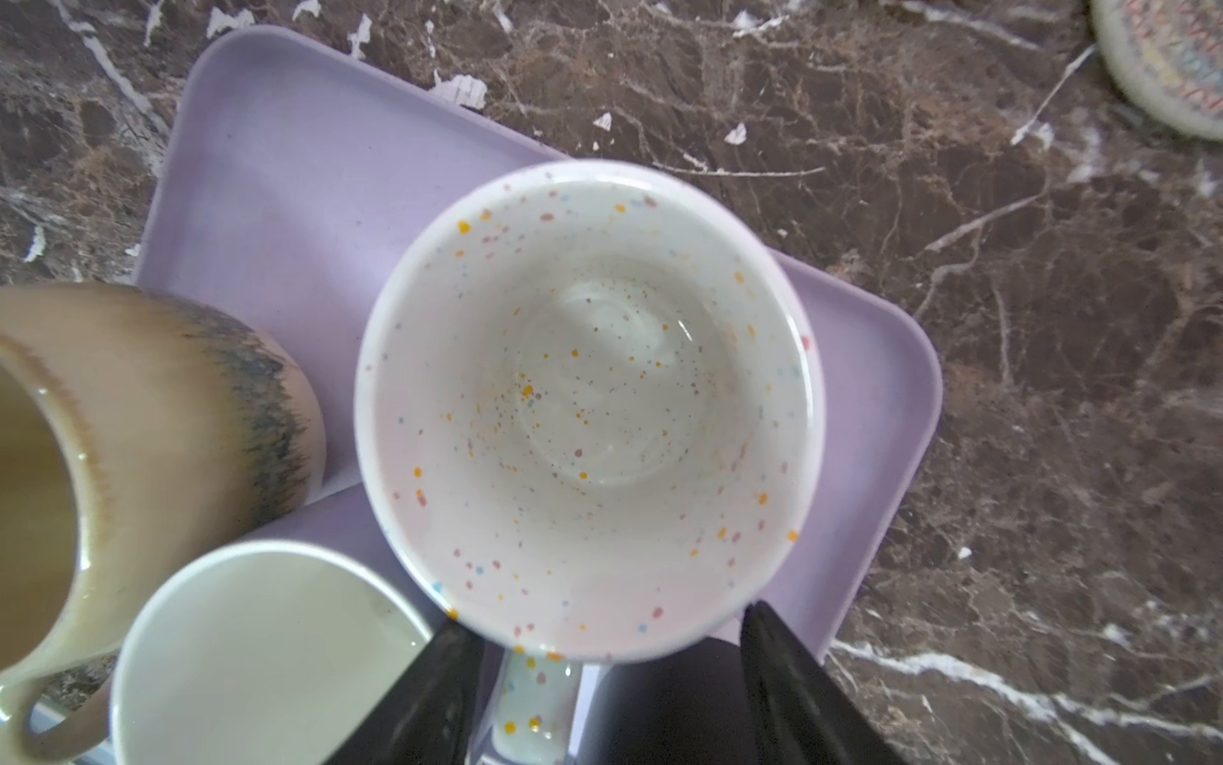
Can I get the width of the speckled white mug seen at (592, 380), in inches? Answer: 3.4in.
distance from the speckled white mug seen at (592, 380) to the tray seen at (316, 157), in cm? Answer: 14.4cm.
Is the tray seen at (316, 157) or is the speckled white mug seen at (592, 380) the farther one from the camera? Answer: The tray.
